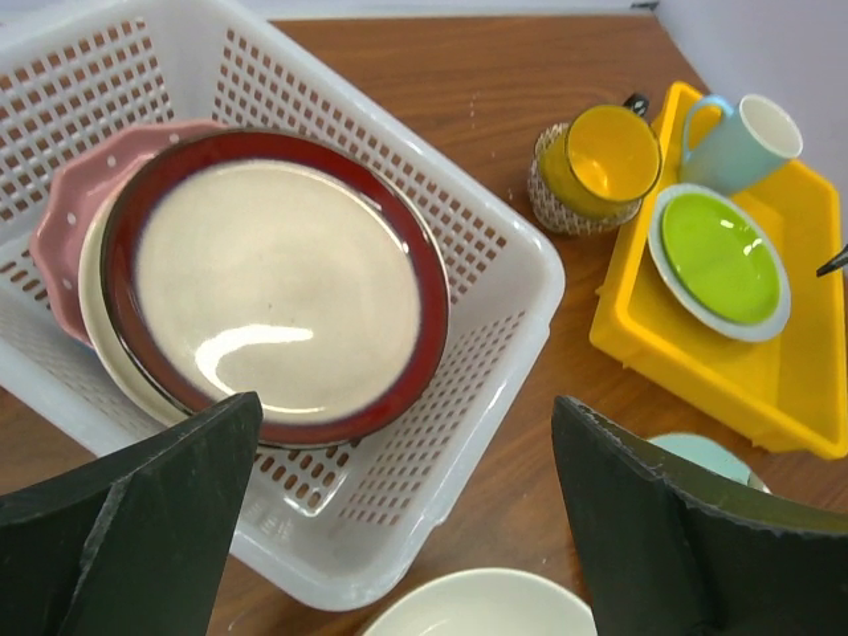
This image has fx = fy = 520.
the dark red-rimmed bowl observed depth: 0.29 m
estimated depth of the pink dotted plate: 0.32 m
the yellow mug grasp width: 0.10 m
